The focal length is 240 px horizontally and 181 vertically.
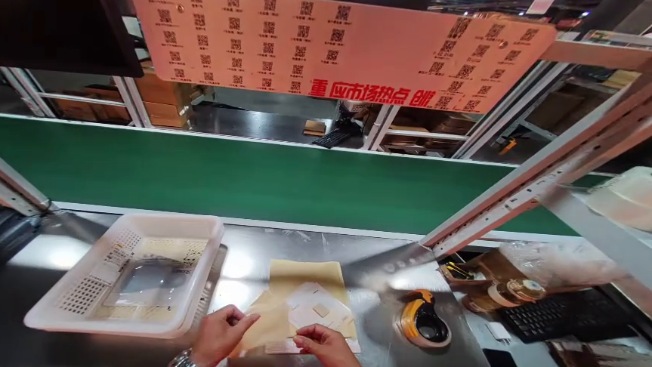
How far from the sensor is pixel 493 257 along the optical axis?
980 mm

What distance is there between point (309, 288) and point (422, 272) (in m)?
0.441

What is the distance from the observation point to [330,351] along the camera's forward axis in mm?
391

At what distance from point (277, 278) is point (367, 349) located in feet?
1.113

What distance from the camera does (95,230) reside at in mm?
821

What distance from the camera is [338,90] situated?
0.467 m

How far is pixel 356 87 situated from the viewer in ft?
1.529

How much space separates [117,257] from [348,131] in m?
1.670

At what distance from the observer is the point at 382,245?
973mm

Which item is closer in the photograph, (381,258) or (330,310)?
(330,310)

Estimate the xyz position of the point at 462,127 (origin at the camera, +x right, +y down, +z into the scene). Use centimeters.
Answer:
(88.2, -46.9, 187.9)

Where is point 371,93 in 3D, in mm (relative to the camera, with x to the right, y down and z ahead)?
(72, -205, 477)

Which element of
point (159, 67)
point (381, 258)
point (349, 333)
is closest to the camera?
point (159, 67)

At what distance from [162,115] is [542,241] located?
218.8cm

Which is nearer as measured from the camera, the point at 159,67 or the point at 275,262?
the point at 159,67

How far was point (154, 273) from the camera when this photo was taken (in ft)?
1.909

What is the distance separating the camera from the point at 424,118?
194.4 cm

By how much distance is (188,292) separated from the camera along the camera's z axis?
1.597 ft

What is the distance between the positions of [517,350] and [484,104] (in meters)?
0.972

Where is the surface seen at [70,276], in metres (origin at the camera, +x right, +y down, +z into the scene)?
(-0.621, 0.299, 0.442)

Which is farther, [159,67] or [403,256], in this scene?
[403,256]

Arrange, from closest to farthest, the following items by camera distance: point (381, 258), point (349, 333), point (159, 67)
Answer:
point (159, 67) → point (349, 333) → point (381, 258)

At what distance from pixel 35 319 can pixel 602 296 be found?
1897 millimetres
